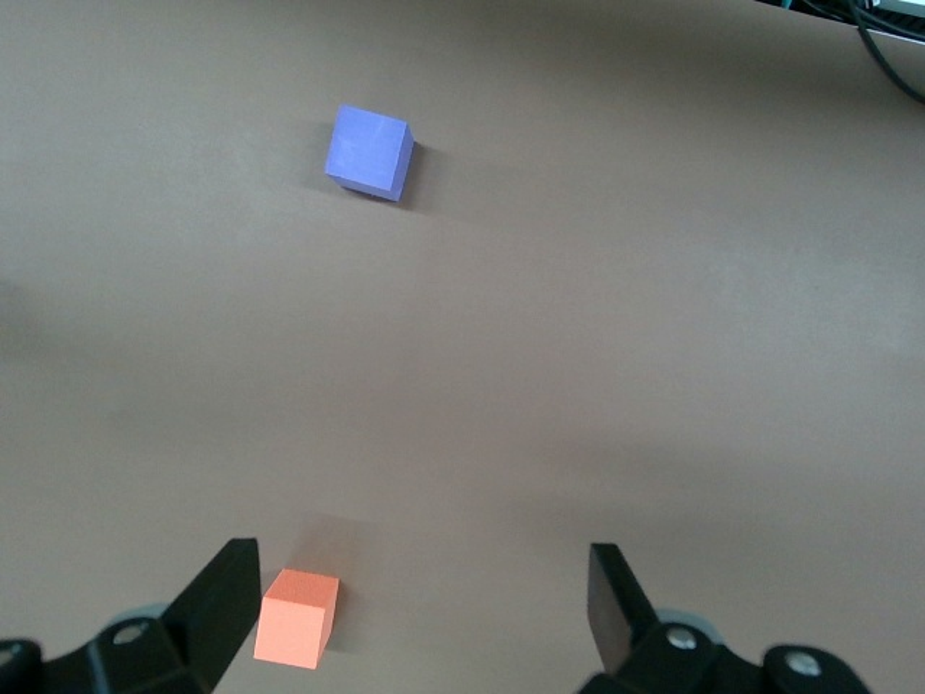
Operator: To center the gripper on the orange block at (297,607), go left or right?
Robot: Left.
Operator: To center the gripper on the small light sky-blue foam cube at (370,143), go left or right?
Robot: Left.
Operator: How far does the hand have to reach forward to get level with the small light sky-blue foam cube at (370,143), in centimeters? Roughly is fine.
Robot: 34 centimeters.
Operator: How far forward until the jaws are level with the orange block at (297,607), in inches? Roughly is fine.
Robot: 13 inches.
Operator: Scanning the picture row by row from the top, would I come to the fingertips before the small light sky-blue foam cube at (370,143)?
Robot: No.
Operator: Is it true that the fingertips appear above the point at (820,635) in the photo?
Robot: Yes.
